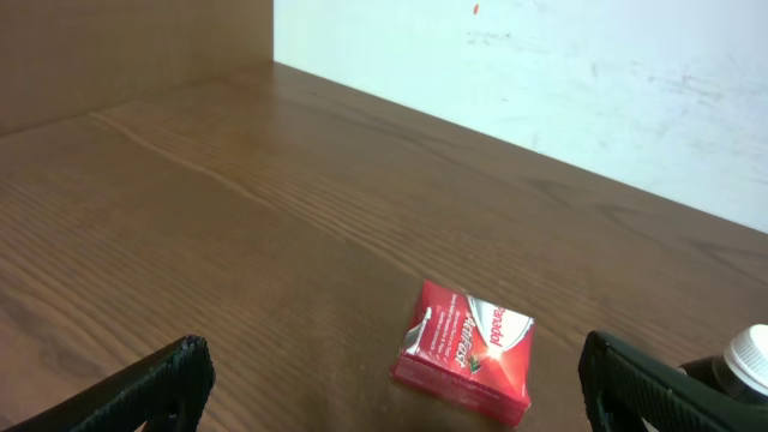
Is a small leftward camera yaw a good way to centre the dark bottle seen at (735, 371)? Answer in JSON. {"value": "no"}
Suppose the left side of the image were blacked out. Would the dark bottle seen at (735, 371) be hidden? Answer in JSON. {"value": "no"}
